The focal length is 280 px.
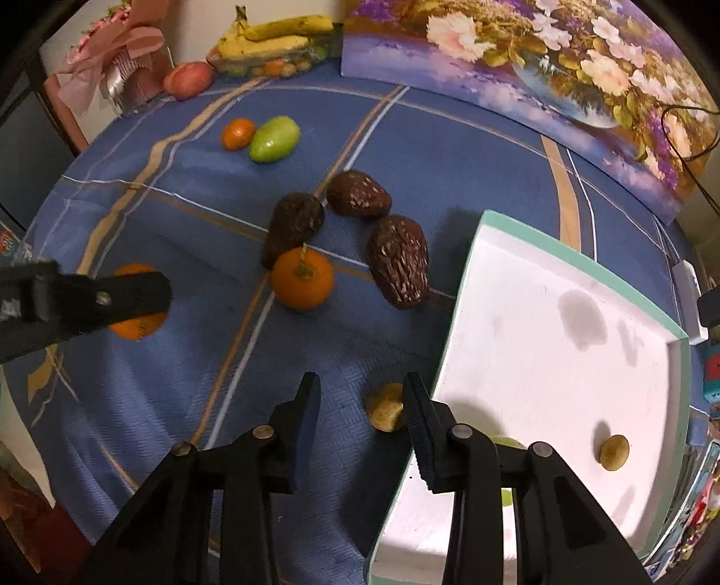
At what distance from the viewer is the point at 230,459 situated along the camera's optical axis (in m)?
0.062

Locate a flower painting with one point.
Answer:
(562, 67)

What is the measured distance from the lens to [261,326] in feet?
0.521

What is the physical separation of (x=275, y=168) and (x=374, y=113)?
5.01 inches

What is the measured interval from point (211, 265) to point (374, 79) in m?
0.329

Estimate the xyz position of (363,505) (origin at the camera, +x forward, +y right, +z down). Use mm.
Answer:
(122, 2, 106)

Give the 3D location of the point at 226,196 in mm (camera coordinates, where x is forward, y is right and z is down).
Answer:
(197, -110, -92)

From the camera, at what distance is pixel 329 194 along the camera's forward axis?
17.3cm

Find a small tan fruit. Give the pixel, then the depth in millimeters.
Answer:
[385,412], 126 millimeters

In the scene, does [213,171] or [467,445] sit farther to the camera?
[213,171]

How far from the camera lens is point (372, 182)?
0.565ft

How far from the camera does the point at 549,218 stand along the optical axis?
0.189 meters

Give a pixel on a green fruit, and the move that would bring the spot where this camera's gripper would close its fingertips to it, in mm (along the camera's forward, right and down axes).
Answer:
(274,138), offset (60, -71, -177)

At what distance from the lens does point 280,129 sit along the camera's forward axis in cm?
19.0

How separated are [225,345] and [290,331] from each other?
4.3 cm

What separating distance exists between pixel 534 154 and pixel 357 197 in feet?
0.748

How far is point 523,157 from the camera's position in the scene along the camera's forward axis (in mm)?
221

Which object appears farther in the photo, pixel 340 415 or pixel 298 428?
pixel 340 415

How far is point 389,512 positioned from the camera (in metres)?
0.103

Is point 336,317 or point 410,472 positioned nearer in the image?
point 410,472

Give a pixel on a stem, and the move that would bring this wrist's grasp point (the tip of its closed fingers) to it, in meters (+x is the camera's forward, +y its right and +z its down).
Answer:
(303, 257), offset (0.012, -0.030, -0.063)

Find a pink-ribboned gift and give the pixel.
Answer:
(112, 62)
